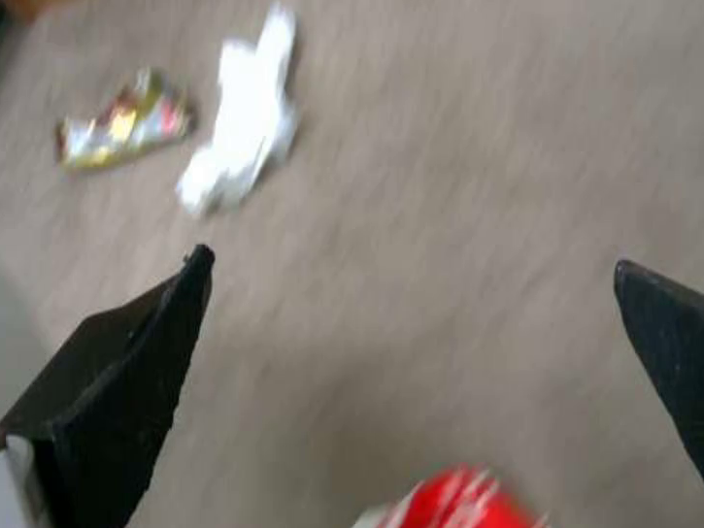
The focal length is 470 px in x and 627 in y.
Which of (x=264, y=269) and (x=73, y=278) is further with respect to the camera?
(x=73, y=278)

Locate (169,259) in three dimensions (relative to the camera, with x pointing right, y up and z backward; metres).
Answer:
(-0.182, 0.003, -0.484)

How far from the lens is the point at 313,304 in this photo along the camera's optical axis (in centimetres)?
39.2

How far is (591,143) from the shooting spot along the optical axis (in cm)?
32.9

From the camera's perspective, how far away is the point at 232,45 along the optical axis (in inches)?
21.54

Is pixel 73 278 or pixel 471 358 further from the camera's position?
pixel 73 278

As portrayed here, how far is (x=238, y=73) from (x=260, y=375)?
0.235m

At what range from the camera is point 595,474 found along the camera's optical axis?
26.6 cm

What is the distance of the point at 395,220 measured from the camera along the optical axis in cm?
38.0

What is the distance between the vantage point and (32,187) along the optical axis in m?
0.655

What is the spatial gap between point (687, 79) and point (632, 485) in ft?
0.687

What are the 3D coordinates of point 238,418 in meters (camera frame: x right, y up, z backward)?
(-0.093, -0.095, -0.390)

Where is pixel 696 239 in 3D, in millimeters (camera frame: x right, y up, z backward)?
(213, 12, -280)

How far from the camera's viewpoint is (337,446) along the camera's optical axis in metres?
0.344

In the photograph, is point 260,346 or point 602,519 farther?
point 260,346

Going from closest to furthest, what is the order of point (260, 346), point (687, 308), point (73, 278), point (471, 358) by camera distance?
point (687, 308) < point (471, 358) < point (260, 346) < point (73, 278)

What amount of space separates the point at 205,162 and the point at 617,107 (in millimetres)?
353

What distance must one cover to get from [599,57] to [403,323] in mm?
209

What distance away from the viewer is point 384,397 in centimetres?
34.0

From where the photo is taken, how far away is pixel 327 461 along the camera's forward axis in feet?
1.128

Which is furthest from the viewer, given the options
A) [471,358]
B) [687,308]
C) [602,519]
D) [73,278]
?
[73,278]

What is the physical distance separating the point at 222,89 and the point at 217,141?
49mm

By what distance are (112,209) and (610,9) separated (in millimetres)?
524
